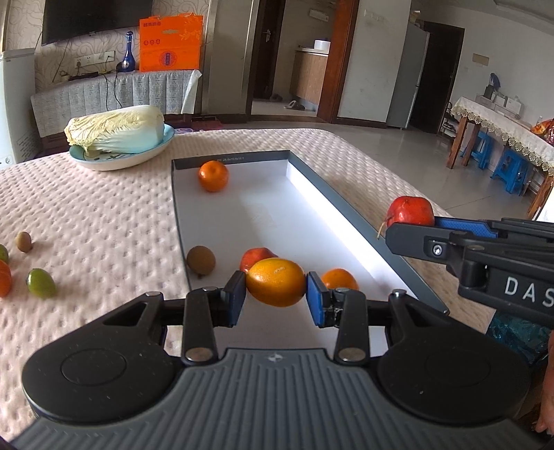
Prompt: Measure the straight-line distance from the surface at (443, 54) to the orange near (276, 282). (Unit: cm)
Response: 453.8 centimeters.

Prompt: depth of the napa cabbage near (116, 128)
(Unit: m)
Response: 0.348 meters.

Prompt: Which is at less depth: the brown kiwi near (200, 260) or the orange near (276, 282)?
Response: The orange.

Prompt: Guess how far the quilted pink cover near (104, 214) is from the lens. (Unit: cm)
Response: 26.8 centimeters.

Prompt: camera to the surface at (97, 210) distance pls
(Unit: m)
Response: 0.270 meters.

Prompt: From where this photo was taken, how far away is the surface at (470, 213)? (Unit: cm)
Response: 153.5 centimeters.

